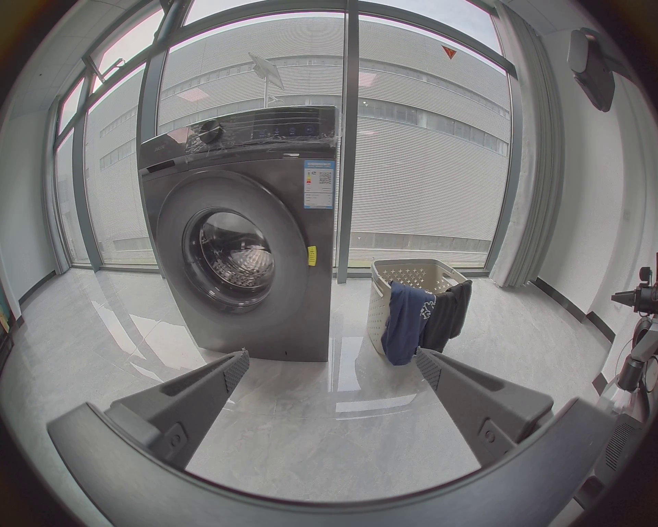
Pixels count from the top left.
### whats closer to the camera the machine at (x=246, y=240) or the basket at (x=413, y=274)
Reply in plain English.
Closer: the machine

### does the camera sit more than 0.6 metres from pixel (x=476, y=266)
True or false?
true

### Please report the distance between the lens and pixel (x=267, y=323). Roughly is fine. Reply in plain English.
Somewhere near 0.56 metres.

### Work out how far the machine at (x=246, y=240) is from the basket at (x=413, y=274). Roughly is fine. Reply in plain English.
My estimate is 0.74 metres.

### Which sits in front relative to the camera, pixel (x=323, y=421) or pixel (x=482, y=214)? Reply in plain English.
Pixel (x=323, y=421) is nearer.

### Which is at less depth: pixel (x=306, y=250) or pixel (x=415, y=151)? Reply in plain English.
That's pixel (x=306, y=250).

